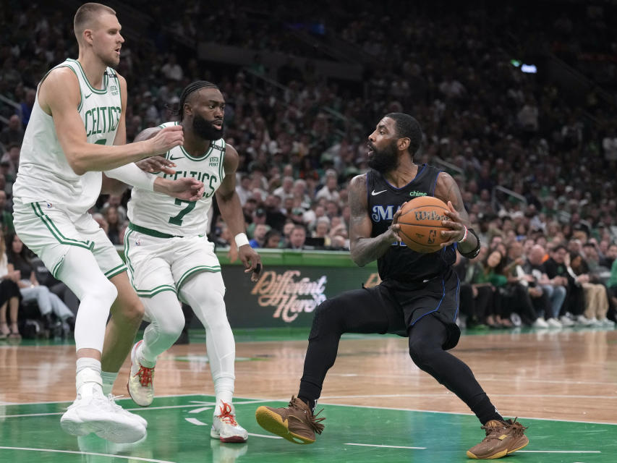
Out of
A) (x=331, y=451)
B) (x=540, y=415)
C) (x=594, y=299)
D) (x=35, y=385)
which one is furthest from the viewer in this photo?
(x=594, y=299)

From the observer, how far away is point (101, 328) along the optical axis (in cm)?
538

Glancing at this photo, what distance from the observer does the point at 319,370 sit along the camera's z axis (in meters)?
5.82

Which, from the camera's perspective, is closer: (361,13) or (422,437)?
(422,437)

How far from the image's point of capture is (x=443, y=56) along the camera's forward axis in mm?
32278

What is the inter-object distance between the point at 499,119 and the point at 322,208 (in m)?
14.6

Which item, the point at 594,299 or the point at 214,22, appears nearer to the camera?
the point at 594,299

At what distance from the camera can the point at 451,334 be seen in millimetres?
5914

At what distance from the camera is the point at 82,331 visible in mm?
5297

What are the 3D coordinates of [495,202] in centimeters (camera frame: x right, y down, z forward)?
(470, -73, 2558)

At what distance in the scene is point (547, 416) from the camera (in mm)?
7093

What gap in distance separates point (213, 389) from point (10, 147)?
9173 mm

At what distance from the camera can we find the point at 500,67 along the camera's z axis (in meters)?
33.0

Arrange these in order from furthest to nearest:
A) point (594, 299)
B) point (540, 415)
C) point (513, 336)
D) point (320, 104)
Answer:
point (320, 104) → point (594, 299) → point (513, 336) → point (540, 415)

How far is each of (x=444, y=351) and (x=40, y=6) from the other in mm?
21287

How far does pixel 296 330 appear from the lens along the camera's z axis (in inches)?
646

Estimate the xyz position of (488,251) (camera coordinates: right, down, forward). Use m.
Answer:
(3.21, 0.35, 18.15)

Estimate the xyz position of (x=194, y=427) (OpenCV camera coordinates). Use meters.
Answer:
(-0.72, 1.24, 6.40)

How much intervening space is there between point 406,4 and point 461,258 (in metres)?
19.1

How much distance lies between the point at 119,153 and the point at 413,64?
2614 centimetres

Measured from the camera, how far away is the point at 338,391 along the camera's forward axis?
861 cm

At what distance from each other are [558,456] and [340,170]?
17.7 m

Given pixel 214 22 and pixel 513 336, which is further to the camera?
pixel 214 22
